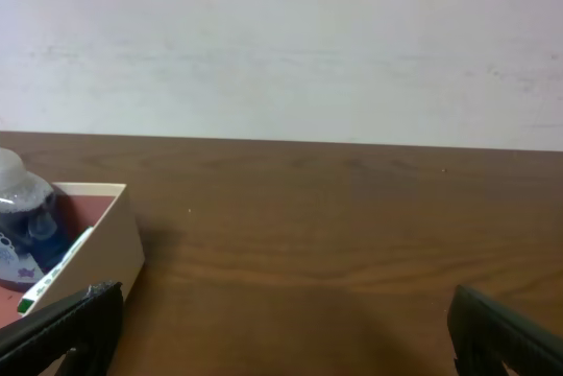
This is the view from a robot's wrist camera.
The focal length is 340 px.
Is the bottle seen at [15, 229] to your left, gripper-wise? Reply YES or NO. YES
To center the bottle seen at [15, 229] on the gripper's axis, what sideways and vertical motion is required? 0.208 m left, 0.067 m down
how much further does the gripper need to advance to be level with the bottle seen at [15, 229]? 0.149 m
